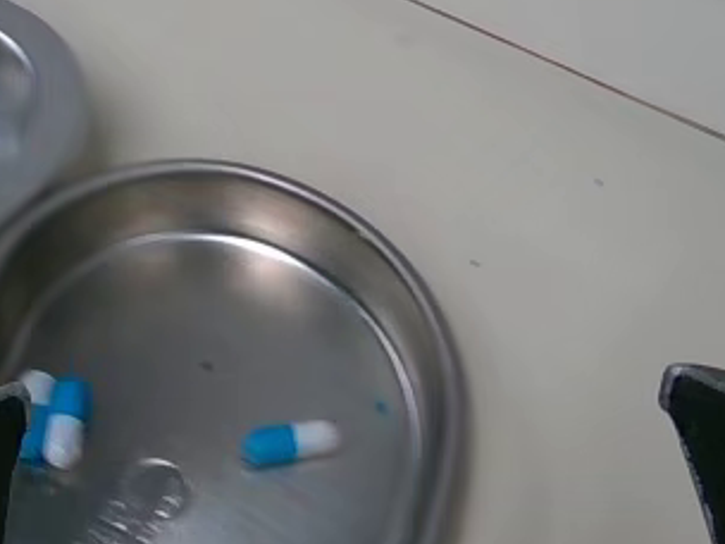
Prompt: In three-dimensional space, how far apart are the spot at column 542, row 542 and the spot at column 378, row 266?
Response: 6.8 centimetres

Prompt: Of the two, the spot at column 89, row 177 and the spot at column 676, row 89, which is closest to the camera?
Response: the spot at column 89, row 177

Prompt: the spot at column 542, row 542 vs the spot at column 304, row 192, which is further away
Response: the spot at column 304, row 192

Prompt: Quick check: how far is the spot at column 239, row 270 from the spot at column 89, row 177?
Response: 4.1 centimetres

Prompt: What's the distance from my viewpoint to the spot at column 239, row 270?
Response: 21.7 centimetres

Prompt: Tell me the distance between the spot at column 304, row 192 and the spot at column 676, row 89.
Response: 13.0 centimetres

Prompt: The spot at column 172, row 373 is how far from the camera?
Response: 20.4 centimetres

